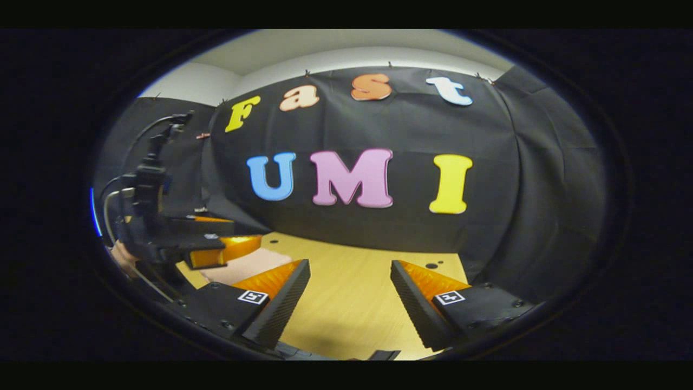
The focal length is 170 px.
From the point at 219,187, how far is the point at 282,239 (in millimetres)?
612

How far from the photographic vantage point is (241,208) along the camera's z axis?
3.043 feet

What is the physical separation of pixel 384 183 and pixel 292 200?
1.581 feet

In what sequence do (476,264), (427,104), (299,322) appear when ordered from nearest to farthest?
(299,322) → (427,104) → (476,264)

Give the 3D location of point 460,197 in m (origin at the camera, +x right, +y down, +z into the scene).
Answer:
(0.498, -0.050, 0.582)

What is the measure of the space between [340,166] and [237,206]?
0.763 meters

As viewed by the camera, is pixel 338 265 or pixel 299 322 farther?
pixel 338 265

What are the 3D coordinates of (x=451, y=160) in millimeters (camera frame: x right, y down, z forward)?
(440, -226, 547)

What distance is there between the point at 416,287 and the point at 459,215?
692mm

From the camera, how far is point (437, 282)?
0.309 feet

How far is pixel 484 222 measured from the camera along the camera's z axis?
1.852 feet

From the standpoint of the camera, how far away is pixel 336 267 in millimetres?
672

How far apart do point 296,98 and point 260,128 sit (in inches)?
12.25

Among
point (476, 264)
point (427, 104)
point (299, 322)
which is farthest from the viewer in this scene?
point (476, 264)

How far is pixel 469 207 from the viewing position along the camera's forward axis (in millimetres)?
577

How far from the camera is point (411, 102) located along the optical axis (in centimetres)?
51.8

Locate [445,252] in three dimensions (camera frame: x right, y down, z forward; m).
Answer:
(0.501, 0.257, 0.686)

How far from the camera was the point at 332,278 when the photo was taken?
1.966 ft

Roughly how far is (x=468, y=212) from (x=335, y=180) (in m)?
0.643

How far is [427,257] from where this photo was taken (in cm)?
71.9

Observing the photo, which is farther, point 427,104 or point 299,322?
point 427,104

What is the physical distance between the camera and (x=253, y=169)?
0.861m

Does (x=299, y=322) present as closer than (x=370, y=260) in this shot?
Yes
